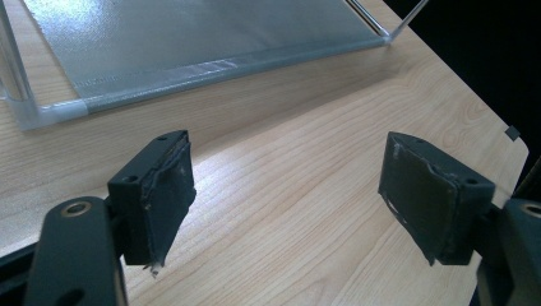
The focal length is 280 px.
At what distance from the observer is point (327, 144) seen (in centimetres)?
26.6

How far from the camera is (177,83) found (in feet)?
0.74

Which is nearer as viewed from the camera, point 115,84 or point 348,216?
point 115,84

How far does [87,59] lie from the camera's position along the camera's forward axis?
0.20 m

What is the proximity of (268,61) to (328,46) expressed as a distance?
11.5cm

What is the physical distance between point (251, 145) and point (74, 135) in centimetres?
12.1

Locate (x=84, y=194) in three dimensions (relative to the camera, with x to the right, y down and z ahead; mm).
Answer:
(-107, 24, 158)

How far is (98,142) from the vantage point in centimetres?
17.7

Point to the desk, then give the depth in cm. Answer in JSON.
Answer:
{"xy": [306, 211], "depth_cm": 21.6}

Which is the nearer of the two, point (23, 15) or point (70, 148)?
point (70, 148)

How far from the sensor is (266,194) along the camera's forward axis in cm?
20.9

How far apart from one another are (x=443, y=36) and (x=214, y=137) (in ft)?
1.91

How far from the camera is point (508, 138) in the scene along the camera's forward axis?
18.39 inches

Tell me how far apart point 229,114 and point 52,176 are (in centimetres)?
12.7

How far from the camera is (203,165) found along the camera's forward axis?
0.654 ft

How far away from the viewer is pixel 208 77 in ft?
0.80

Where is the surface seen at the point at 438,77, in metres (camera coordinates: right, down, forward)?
(0.289, -0.131, 0.474)

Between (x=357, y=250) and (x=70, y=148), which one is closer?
(x=70, y=148)
